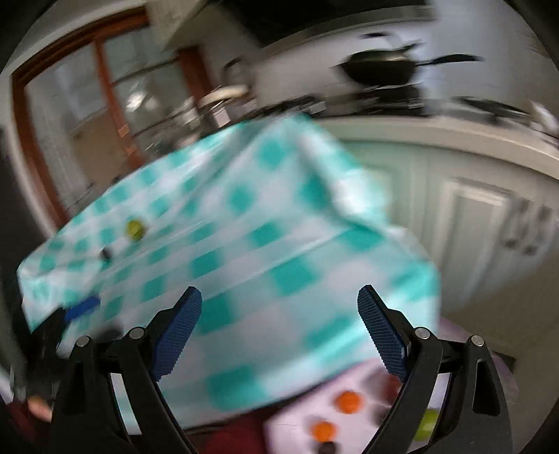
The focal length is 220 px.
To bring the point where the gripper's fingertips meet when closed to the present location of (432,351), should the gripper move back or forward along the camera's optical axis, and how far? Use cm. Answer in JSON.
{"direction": "back", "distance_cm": 7.6}

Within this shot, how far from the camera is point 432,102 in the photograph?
0.445 meters

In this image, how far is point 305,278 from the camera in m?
0.263

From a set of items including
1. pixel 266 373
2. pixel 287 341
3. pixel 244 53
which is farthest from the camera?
pixel 244 53

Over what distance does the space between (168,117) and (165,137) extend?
17.5 centimetres

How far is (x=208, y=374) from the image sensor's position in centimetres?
18.5

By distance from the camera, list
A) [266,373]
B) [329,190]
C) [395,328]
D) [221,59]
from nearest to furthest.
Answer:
[395,328], [266,373], [329,190], [221,59]

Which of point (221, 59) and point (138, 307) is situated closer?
point (138, 307)

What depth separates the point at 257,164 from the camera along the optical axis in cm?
39.6

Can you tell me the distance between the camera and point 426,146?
327mm

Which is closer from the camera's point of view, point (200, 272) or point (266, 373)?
point (266, 373)

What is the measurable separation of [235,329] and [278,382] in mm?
83

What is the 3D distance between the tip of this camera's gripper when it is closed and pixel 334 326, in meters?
0.108

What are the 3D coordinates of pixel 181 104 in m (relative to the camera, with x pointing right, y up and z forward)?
(-0.803, 1.036, 1.385)

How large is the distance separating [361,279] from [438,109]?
0.570m

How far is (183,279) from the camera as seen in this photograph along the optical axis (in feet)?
1.066

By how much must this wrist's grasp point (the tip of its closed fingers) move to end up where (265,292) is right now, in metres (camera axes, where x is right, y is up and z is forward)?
(-0.020, -0.039, 0.134)

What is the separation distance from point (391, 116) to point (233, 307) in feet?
1.615

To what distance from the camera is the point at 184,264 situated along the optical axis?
0.360m

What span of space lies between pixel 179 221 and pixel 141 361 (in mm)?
523

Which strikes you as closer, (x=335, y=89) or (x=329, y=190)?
(x=329, y=190)

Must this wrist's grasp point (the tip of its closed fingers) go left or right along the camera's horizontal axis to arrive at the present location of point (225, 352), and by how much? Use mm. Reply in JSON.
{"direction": "left", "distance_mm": 61}

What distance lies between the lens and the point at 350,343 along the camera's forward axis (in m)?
0.191

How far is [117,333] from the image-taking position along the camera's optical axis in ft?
0.830

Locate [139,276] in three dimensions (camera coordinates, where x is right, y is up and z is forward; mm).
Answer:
(-294, -93, 373)

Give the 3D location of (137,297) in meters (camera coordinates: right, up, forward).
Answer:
(-0.263, -0.121, 0.319)

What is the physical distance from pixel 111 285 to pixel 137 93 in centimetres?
158.9
